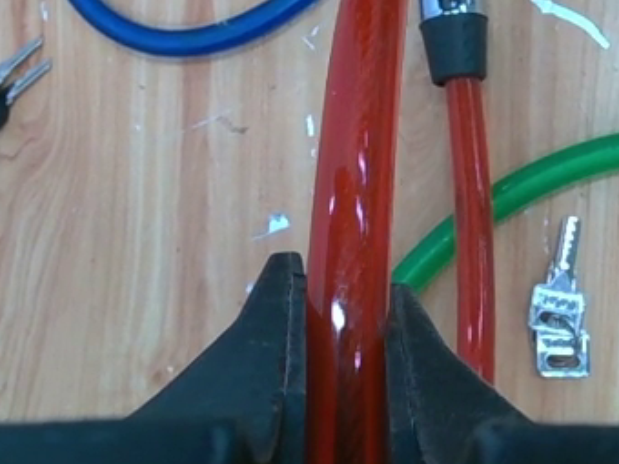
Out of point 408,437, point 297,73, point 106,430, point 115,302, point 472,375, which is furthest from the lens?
point 115,302

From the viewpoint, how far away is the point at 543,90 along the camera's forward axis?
0.900 feet

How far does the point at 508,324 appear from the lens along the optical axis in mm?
279

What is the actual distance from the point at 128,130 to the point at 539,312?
19.4 cm

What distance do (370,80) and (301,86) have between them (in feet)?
0.645

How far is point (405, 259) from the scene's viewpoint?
11.21 inches

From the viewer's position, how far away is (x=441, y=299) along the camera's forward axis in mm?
288

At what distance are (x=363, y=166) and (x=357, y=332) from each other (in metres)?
0.025

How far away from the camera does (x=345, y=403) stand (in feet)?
0.345

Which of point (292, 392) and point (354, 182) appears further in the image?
point (354, 182)

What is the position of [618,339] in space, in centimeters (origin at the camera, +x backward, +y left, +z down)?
(-26.3, -10.5, 3.6)

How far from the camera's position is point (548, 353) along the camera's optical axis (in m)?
0.267

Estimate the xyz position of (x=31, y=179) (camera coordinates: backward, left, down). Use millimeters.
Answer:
(-373, 128, -25)

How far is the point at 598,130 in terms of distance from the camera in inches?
10.49

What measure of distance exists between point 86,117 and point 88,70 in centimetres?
2.2

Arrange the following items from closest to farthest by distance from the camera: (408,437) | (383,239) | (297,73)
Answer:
(408,437), (383,239), (297,73)

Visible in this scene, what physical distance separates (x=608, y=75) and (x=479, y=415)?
0.705 feet

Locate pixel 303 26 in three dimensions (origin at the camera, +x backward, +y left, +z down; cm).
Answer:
(-31.6, 0.2, -8.3)

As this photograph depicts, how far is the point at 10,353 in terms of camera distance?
0.376 metres

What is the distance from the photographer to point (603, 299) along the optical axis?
0.265 metres

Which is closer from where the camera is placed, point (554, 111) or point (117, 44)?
point (554, 111)

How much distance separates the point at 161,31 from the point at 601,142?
18.8cm
